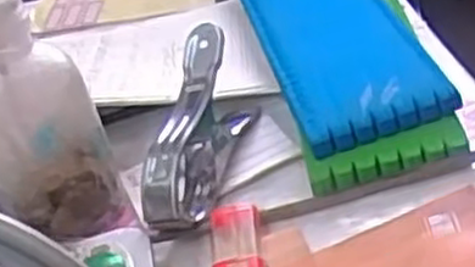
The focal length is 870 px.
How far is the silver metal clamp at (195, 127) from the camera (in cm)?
44.0
